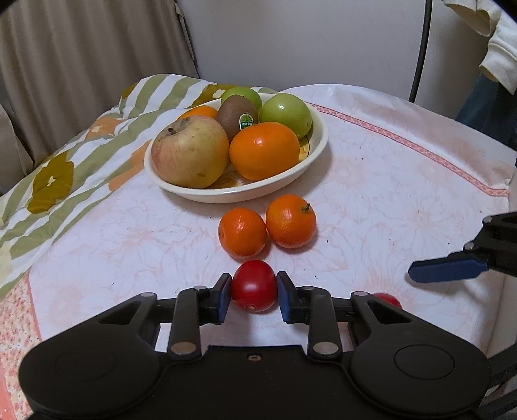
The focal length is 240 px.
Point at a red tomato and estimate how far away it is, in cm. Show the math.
Pixel: (254, 285)
Edge pixels: (254, 259), (254, 312)
Size in the image = 312 - 259 = 53 px
Physical size: about 3.3 cm
Depth = focal length * physical size / size in the image = 240 * 3.3 / 53 = 14.9 cm
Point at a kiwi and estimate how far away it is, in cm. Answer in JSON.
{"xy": [238, 117], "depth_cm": 22.1}
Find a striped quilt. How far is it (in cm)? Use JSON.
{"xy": [64, 168], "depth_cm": 60.2}
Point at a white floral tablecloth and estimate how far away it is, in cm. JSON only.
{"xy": [388, 180], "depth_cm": 20.9}
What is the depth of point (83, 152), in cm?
60.6
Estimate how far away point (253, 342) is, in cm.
14.0
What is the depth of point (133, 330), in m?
0.067
